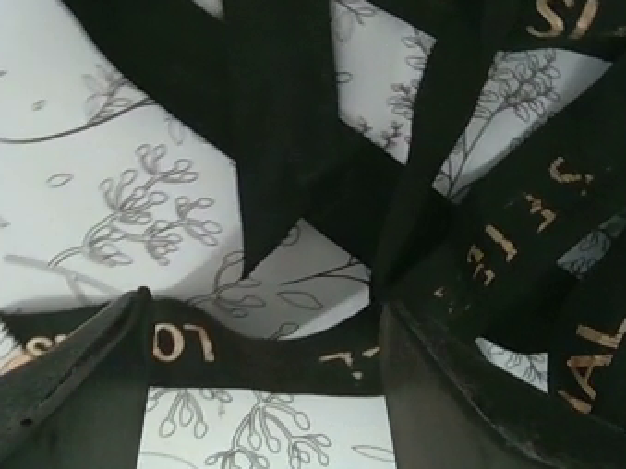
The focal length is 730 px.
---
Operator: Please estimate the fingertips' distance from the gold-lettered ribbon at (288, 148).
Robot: Around 4.2 centimeters.
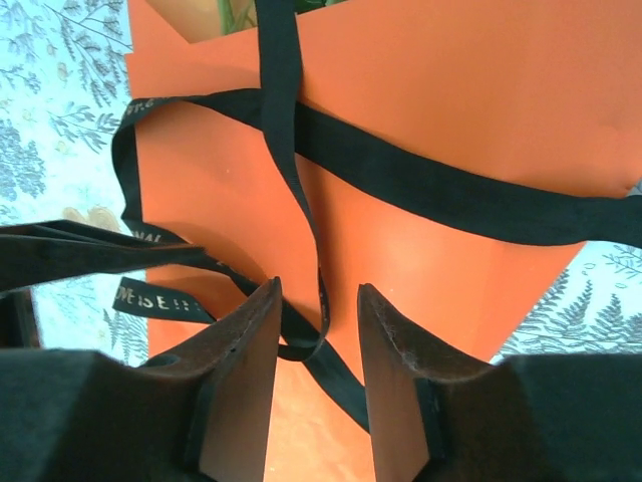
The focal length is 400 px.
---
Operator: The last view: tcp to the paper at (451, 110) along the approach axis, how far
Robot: Around 5.6 centimeters.
